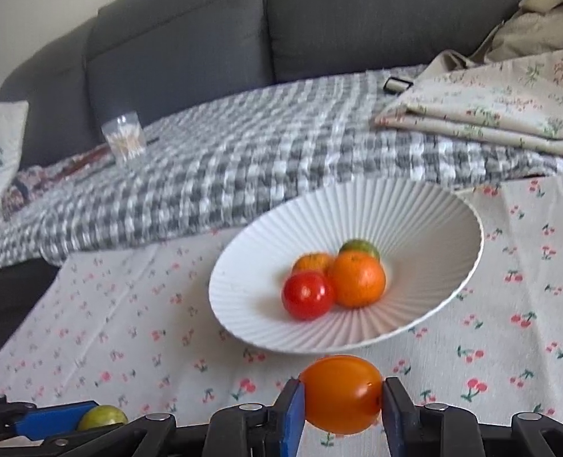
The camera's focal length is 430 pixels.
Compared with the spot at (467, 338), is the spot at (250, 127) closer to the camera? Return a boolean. false
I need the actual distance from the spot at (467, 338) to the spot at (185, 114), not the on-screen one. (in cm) 84.0 centimeters
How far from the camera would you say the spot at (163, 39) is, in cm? 101.4 centimeters
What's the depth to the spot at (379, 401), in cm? 12.4 centimeters
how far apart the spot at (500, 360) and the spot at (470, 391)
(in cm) 3.1 centimeters
